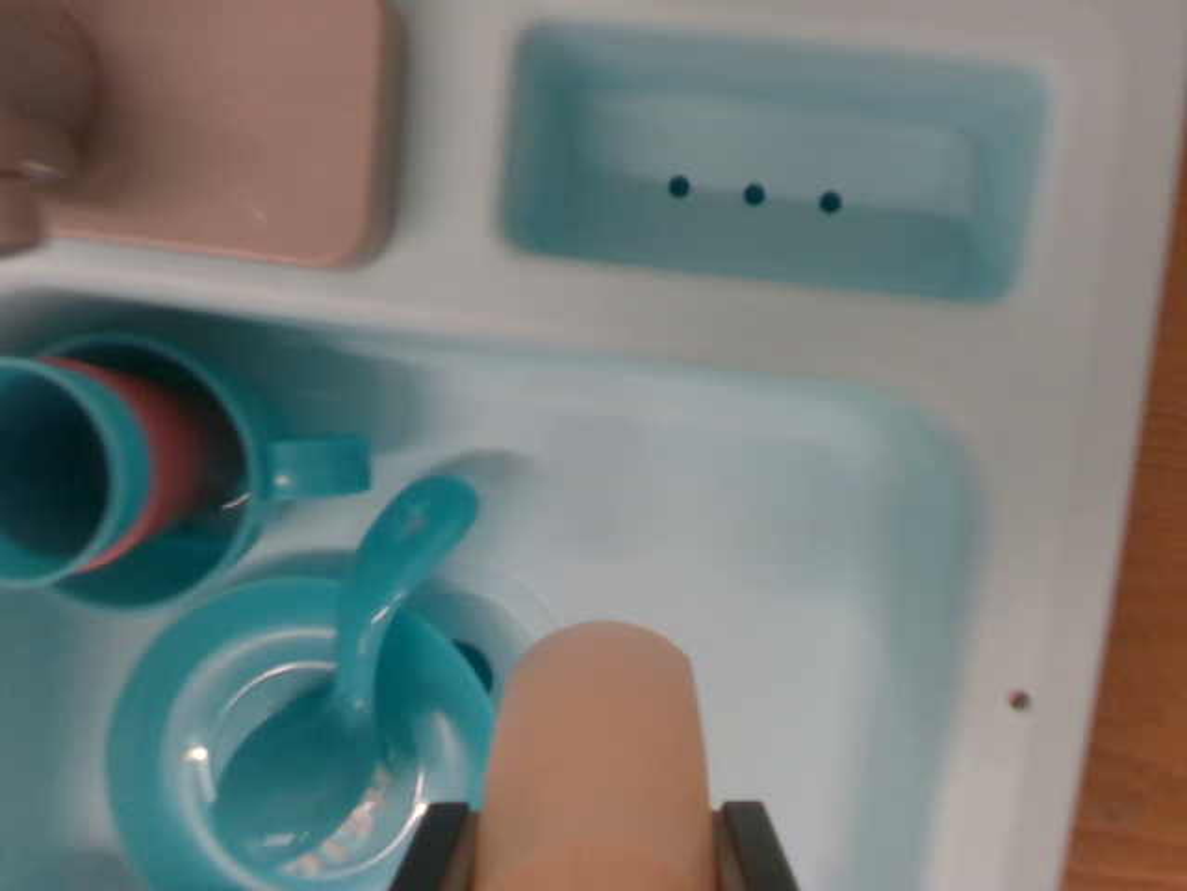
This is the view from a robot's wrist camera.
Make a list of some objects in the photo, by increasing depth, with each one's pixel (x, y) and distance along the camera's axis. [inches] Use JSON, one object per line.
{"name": "brown faucet", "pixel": [47, 65], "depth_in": 6.8}
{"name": "toy sink", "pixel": [804, 346], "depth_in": 8.0}
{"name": "red cup", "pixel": [175, 433], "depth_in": 9.0}
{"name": "teal cup", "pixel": [268, 468], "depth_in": 9.2}
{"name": "teal cup", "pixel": [76, 472], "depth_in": 9.7}
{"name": "teal spoon", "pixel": [299, 776], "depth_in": 9.9}
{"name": "teal bowl", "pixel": [214, 676], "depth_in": 10.8}

